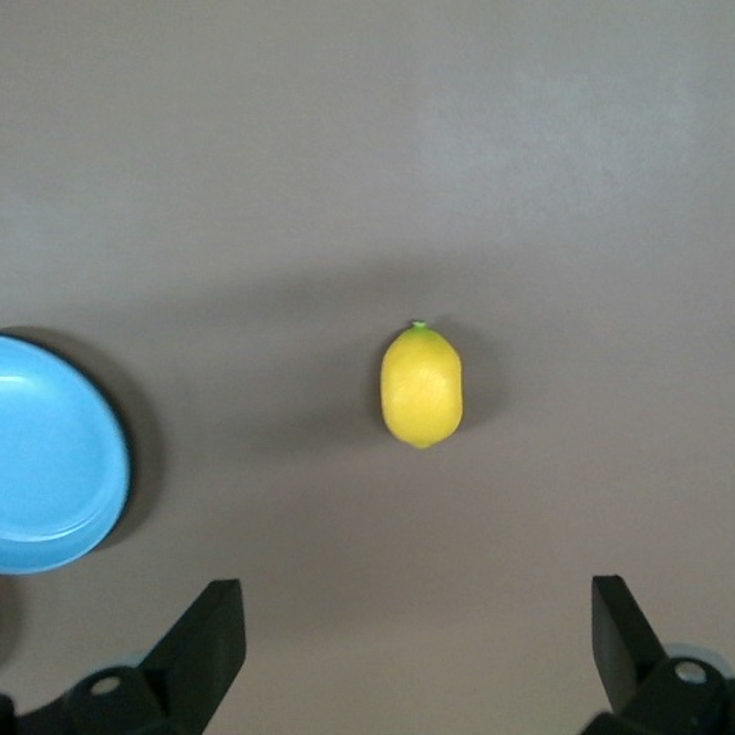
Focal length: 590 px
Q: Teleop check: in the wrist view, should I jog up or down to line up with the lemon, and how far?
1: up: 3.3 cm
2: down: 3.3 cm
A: 1
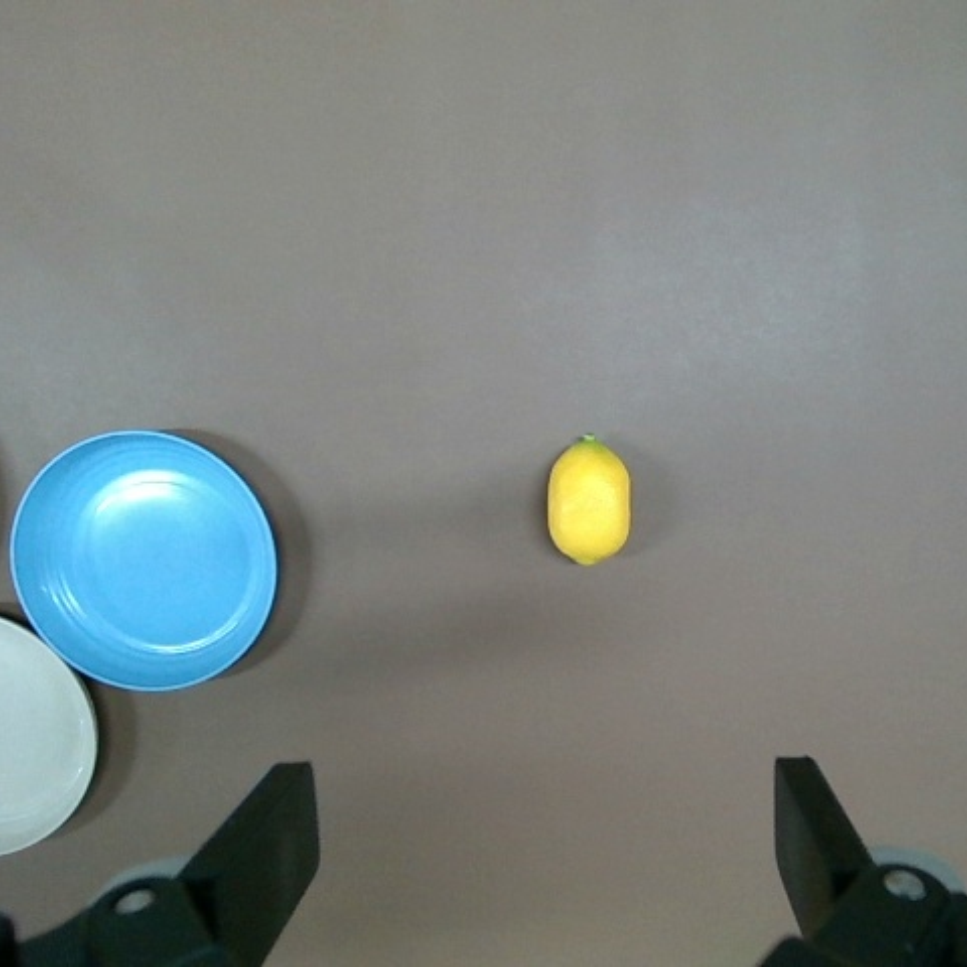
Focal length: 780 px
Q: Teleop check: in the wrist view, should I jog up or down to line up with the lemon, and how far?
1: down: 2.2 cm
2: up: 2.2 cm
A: 2
